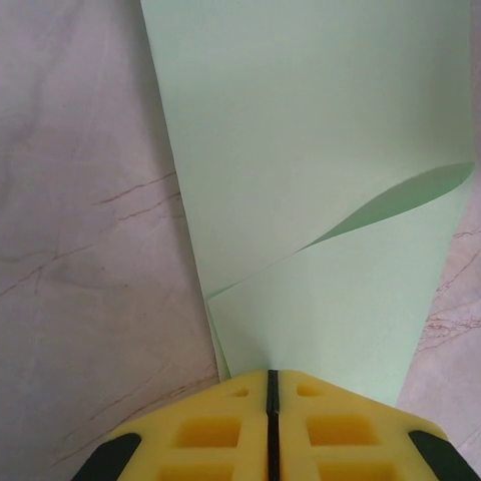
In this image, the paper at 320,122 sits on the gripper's right.
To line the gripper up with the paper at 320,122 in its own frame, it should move 0.01 metres right and 0.06 metres up.
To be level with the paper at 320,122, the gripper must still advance 0.03 metres.
